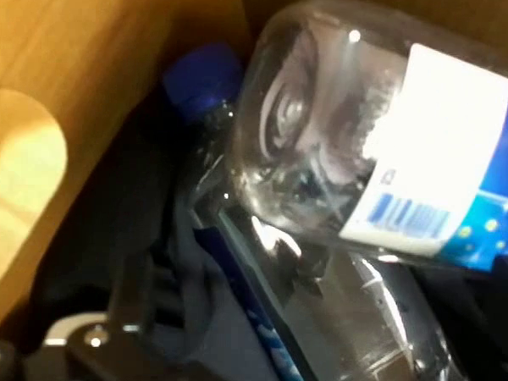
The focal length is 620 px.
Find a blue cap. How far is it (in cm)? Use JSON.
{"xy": [201, 77], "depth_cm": 22.4}
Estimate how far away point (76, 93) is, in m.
0.196
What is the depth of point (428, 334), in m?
0.226
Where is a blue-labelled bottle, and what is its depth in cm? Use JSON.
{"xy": [416, 156], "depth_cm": 14.9}
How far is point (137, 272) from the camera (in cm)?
14.5
